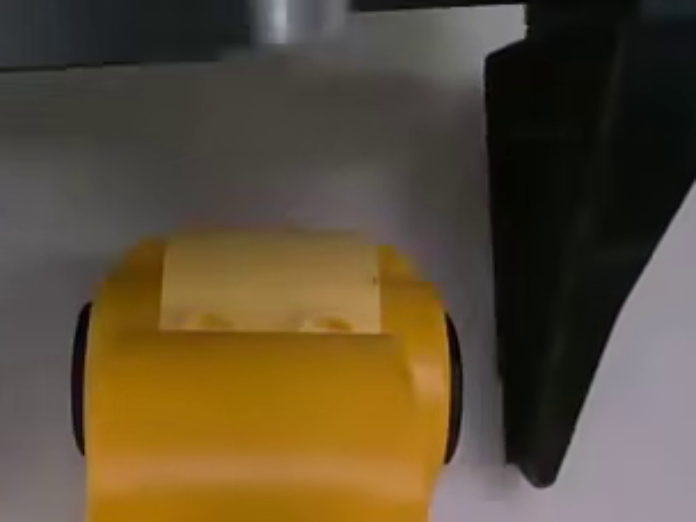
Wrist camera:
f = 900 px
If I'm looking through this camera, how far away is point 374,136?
The distance from the camera to point 374,136 is 18.6 cm.
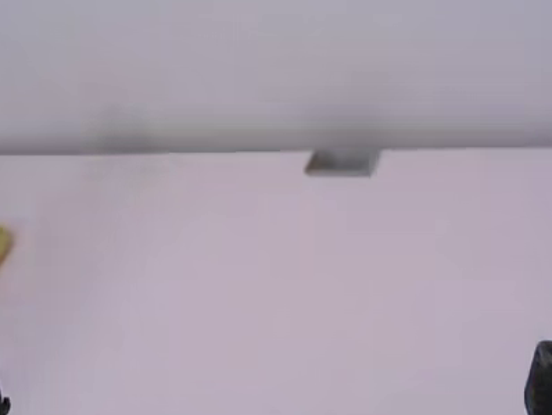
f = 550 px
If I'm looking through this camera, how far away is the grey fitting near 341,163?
The distance from the camera to the grey fitting near 341,163 is 48.6 cm.
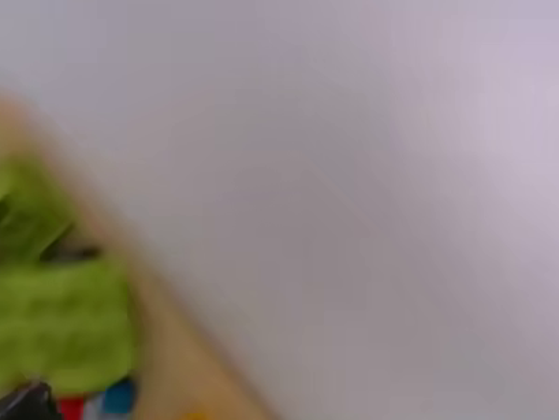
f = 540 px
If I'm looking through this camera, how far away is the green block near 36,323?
The distance from the camera to the green block near 36,323 is 23.3 cm.
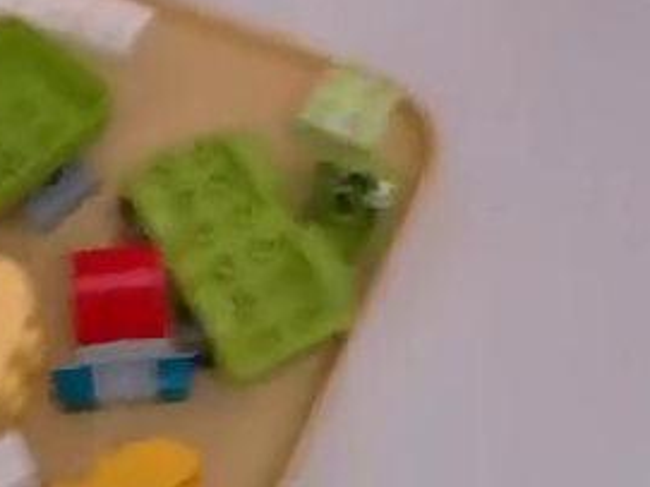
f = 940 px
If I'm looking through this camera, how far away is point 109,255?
The distance from the camera to point 109,255 is 33.0 cm.
